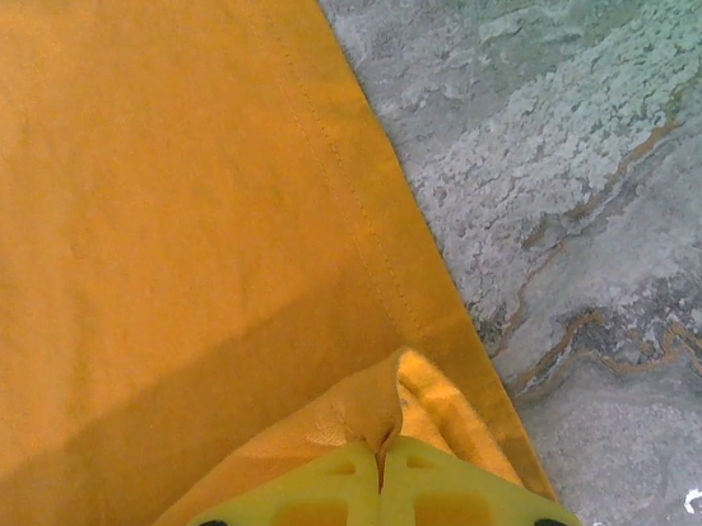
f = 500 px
I want to know how far pixel <240, 387> is from the camera.

168 millimetres

I'm wondering how far pixel <213, 33> is from pixel <608, 412>.

166 millimetres

Which is closer to where the photo was taken from, pixel <213, 33> or pixel <608, 412>?

Pixel <608, 412>

How far does the camera sit from pixel <348, 265>?

153 millimetres

Depth of pixel <177, 380> from the viewer?

177 millimetres

